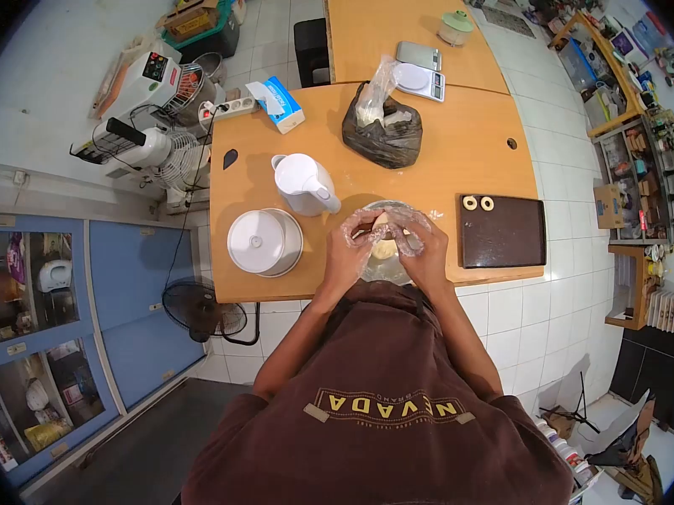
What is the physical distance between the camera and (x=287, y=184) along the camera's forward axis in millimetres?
584

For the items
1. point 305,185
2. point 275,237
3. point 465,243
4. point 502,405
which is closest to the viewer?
point 502,405

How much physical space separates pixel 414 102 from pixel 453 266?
0.562 meters

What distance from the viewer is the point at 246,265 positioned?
67.2 centimetres

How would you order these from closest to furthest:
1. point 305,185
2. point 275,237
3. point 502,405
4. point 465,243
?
point 502,405, point 305,185, point 275,237, point 465,243

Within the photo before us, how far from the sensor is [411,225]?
0.378 m

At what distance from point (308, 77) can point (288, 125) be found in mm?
721

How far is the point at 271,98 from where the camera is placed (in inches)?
26.94

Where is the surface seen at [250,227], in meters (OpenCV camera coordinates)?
(-0.230, -0.067, 0.666)

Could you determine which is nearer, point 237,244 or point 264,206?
point 237,244

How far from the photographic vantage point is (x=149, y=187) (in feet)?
4.553

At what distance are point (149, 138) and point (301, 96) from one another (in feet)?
2.249

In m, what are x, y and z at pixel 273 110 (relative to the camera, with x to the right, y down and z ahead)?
(-0.195, -0.432, 0.688)

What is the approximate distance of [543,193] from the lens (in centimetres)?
138.0

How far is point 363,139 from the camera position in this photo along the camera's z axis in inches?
27.12

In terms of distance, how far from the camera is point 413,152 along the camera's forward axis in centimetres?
71.3

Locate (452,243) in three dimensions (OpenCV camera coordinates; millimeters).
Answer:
(366, -31, 769)

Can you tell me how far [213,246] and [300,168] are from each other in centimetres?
43.6

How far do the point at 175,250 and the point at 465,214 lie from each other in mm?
1263

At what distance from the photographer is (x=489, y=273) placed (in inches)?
29.28

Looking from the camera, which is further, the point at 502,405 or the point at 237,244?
the point at 237,244

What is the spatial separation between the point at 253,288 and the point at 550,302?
191.2cm

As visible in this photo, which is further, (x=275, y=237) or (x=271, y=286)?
(x=271, y=286)
